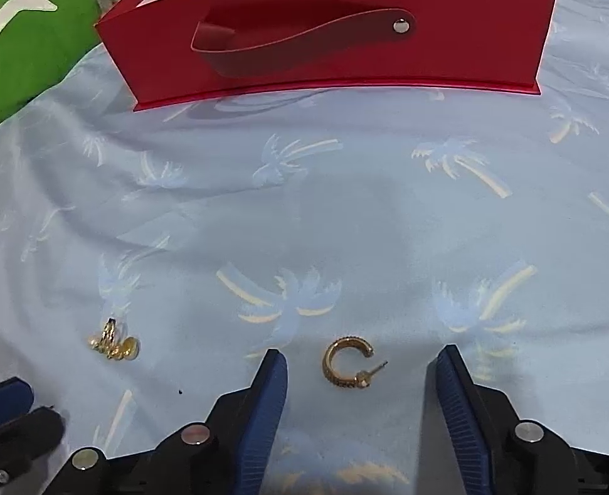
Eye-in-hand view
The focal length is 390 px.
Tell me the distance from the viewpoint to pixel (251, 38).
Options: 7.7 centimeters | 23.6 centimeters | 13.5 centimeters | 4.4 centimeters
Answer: 23.6 centimeters
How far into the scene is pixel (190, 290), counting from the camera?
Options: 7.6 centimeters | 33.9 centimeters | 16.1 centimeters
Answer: 16.1 centimeters
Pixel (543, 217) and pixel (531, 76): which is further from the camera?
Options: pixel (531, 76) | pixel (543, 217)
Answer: pixel (531, 76)
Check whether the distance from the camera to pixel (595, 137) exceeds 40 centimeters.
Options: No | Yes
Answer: No
